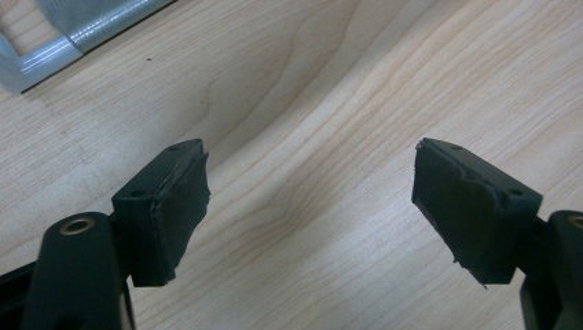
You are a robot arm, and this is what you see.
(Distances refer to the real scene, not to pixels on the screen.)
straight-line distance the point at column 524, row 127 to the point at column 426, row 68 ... 0.062 m
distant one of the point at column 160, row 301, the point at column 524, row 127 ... the point at column 524, row 127
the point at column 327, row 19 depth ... 0.161 m
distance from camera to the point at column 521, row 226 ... 0.070 m
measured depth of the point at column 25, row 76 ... 0.135 m
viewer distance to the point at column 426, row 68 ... 0.162 m
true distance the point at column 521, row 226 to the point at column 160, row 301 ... 0.140 m
